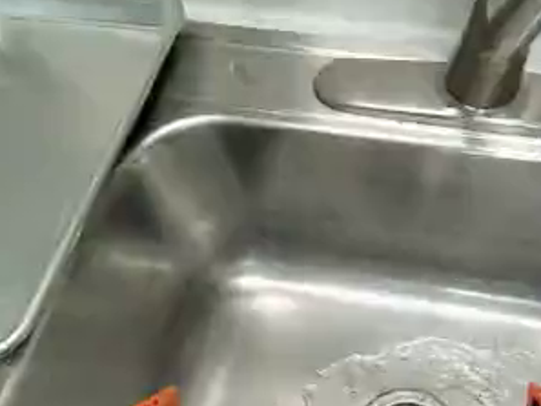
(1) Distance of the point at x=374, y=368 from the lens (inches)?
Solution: 17.2 in
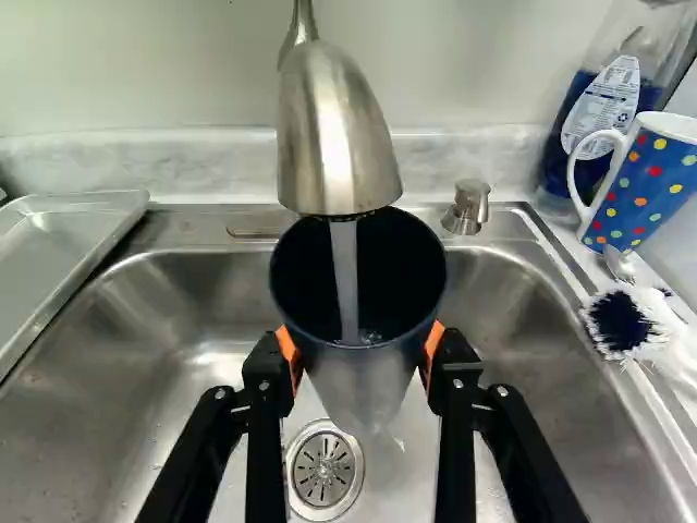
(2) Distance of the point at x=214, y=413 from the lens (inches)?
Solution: 4.3 in
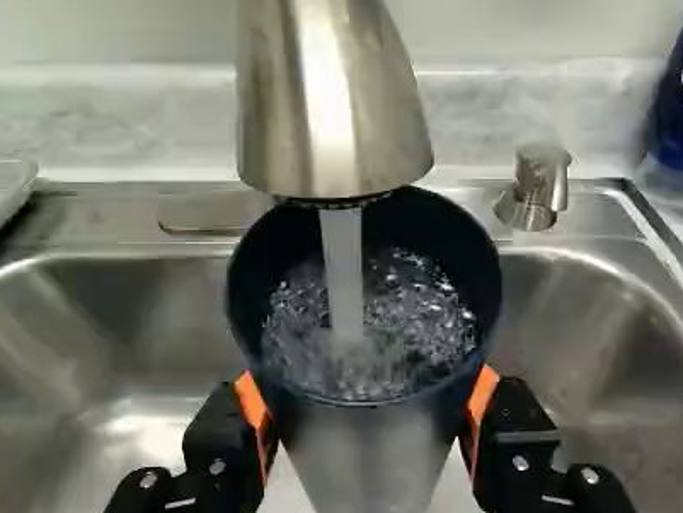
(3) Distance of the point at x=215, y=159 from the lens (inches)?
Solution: 16.7 in
